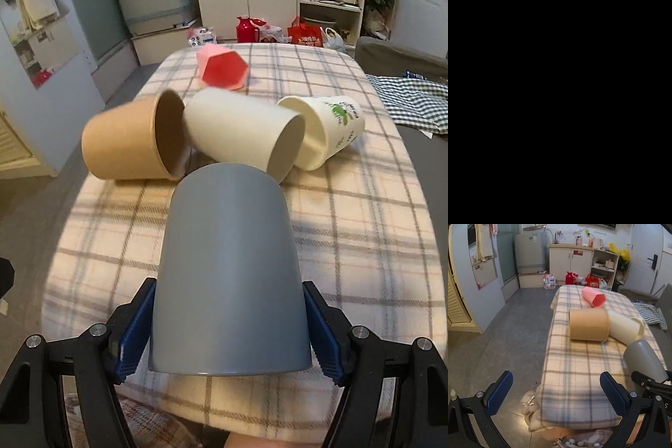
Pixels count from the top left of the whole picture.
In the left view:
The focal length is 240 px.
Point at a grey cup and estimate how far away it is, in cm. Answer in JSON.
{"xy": [229, 282], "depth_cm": 8.3}
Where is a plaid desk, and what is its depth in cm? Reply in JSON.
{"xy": [366, 231], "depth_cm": 18.9}
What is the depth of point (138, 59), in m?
1.541
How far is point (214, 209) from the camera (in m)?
0.100
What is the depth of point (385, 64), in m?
0.641
